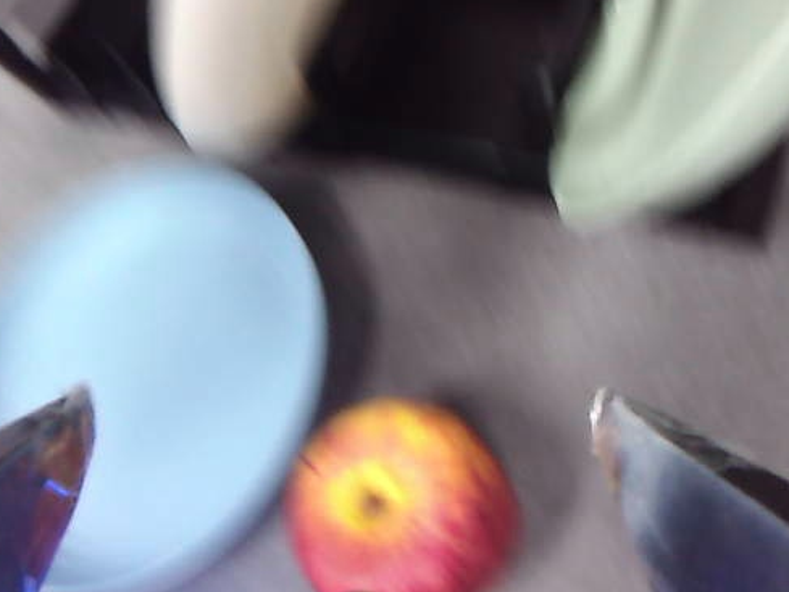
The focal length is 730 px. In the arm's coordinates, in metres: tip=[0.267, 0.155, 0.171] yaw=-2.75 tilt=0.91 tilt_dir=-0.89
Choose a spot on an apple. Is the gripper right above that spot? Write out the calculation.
Apple: at (404, 512)
Going straight down, the gripper lands at: (462, 506)
Offset right in the image ≈ -0.018 m
Offset up in the image ≈ 0.000 m
Image right, in the arm's axes = (cos(yaw), sin(yaw)) = (cos(-2.75), sin(-2.75)) = (-0.924, -0.382)
Image up, in the arm's axes = (-sin(yaw), cos(yaw)) = (0.382, -0.924)
Move = offset right · image right + offset up · image up = -0.018 · (-0.924, -0.382) + 0.000 · (0.382, -0.924) = (0.017, 0.007) m
New position = tip + move = (0.267, 0.155) + (0.017, 0.007) = (0.284, 0.162) m
Distance to move = √(0.017² + 0.007²) = 0.018 m
Lined up (within 0.02 m)? 0.018 < 0.02, so yes
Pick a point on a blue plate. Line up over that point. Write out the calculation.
Blue plate: at (166, 294)
Going straight down, the gripper lands at: (462, 506)
Offset right in the image ≈ -0.150 m
Offset up in the image ≈ 0.117 m
Image right, in the arm's axes = (cos(yaw), sin(yaw)) = (cos(-2.75), sin(-2.75)) = (-0.924, -0.382)
Image up, in the arm's axes = (-sin(yaw), cos(yaw)) = (0.382, -0.924)
Move = offset right · image right + offset up · image up = -0.150 · (-0.924, -0.382) + 0.117 · (0.382, -0.924) = (0.183, -0.051) m
New position = tip + move = (0.267, 0.155) + (0.183, -0.051) = (0.450, 0.104) m
Distance to move = √(0.183² + (-0.051)²) = 0.190 m
Already lined up (within 0.02 m)? 0.190 ≥ 0.02, so no
